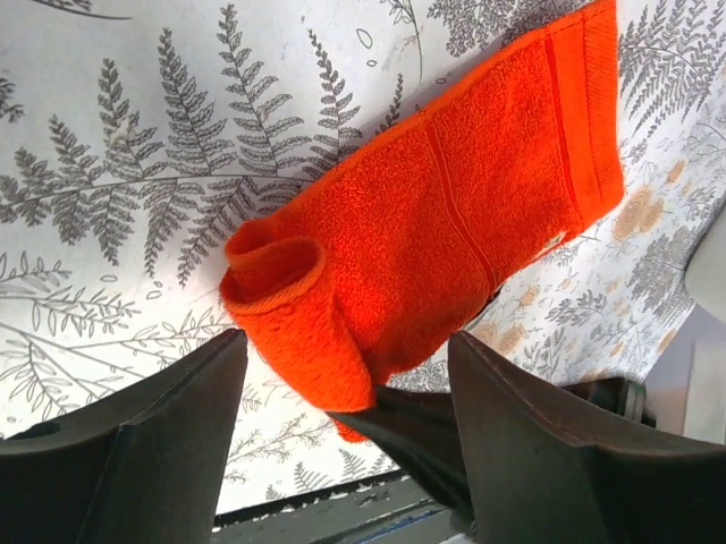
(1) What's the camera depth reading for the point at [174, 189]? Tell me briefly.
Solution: That's 6.1 inches.
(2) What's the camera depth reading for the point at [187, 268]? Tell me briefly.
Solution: That's 6.8 inches.
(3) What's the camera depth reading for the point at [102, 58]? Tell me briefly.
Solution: That's 5.0 inches.
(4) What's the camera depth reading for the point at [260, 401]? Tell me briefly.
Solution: That's 9.1 inches.
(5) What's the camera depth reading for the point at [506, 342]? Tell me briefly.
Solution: That's 14.3 inches.
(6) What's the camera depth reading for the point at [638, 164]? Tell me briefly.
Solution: That's 13.7 inches.
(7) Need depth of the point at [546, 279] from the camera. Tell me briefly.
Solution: The point at [546, 279] sits about 13.7 inches away.
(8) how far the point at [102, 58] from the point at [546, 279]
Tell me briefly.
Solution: They're about 12.0 inches apart.
